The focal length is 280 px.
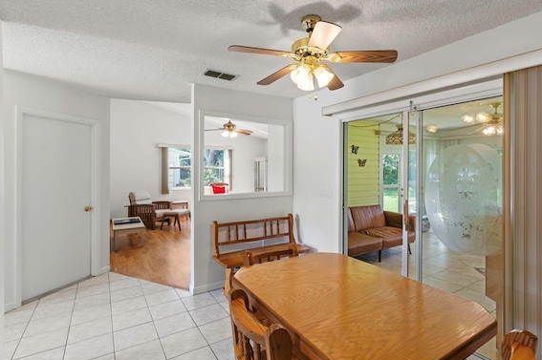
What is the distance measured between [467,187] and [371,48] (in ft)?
4.38

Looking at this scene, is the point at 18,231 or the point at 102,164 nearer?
the point at 18,231

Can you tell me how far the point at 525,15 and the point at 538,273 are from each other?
1621 mm

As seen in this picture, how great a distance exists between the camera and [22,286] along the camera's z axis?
3.05m

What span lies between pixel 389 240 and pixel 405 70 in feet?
7.10

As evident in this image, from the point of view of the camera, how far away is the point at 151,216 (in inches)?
264

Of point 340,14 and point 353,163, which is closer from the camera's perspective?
point 340,14

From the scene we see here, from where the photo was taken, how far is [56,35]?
209 cm

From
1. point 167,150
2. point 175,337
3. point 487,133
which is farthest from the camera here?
point 167,150

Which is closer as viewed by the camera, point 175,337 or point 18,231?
point 175,337

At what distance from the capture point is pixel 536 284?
1.68 meters

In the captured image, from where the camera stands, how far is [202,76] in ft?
9.62

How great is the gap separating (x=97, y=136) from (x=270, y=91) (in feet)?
7.70

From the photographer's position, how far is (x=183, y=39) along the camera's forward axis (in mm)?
2106

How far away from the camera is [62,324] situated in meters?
2.67

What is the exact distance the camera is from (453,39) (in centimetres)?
201

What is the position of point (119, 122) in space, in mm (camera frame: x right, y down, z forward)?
(-3912, -1504, 7360)

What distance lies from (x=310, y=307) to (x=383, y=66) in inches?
90.1

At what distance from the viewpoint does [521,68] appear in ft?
5.35

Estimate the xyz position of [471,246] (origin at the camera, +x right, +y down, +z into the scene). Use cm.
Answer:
(157, 52, 213)

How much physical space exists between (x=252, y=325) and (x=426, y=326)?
751 millimetres

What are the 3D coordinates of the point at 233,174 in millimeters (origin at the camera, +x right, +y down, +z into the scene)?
(-1203, -202, 9181)

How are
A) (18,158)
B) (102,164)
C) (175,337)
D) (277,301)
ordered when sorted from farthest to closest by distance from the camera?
1. (102,164)
2. (18,158)
3. (175,337)
4. (277,301)
